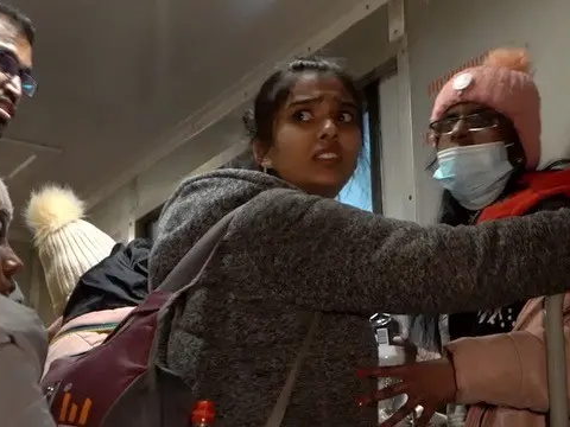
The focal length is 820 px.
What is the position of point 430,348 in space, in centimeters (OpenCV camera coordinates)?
(29, 27, 164)

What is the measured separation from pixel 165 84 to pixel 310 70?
1650 mm

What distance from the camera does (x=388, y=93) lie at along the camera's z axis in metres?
2.43

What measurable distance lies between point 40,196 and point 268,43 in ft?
3.21

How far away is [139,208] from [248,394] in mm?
2718

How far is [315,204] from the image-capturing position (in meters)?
0.99

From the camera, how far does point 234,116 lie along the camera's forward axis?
297 centimetres

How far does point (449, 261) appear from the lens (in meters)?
0.93

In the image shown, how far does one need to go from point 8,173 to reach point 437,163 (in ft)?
8.34

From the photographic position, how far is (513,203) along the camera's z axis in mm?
1443

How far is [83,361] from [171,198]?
271 mm

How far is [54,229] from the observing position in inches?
77.3

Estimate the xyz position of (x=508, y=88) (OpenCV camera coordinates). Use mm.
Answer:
(431, -241, 1609)

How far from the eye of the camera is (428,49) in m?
2.18

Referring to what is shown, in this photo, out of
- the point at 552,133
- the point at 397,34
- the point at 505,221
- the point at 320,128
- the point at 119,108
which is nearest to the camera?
the point at 505,221

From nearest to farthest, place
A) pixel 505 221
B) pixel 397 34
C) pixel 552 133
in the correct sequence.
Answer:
pixel 505 221 → pixel 552 133 → pixel 397 34

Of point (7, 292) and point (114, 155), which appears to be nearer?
point (7, 292)

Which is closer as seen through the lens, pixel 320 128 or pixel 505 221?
pixel 505 221

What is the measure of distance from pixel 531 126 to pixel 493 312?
1.31 feet

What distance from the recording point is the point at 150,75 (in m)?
2.85

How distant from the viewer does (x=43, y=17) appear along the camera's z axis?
96.9 inches

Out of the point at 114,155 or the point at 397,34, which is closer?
the point at 397,34

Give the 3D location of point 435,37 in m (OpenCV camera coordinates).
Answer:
(0.39, -0.46, 2.16)
